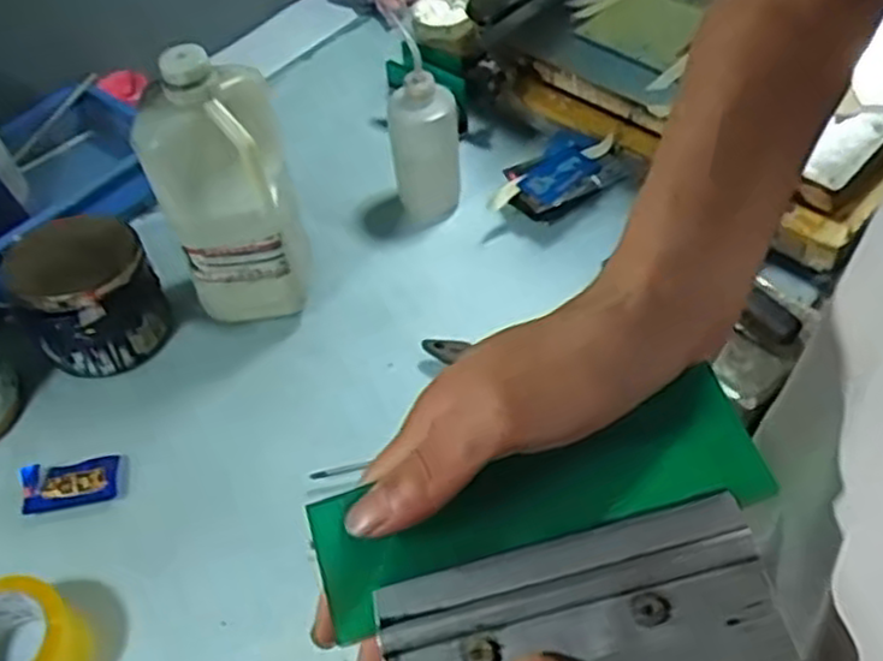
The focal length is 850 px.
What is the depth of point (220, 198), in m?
0.79
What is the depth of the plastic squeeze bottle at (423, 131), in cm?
95.4
